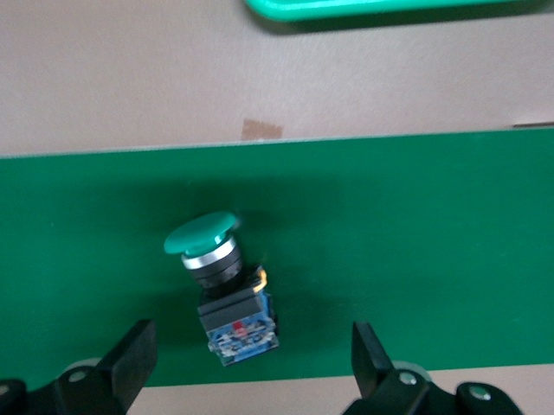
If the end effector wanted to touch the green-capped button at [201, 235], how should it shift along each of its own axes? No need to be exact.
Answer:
It's 3 cm to the left, 5 cm up and 1 cm forward in the gripper's frame.
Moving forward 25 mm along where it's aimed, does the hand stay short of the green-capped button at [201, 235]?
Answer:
No.
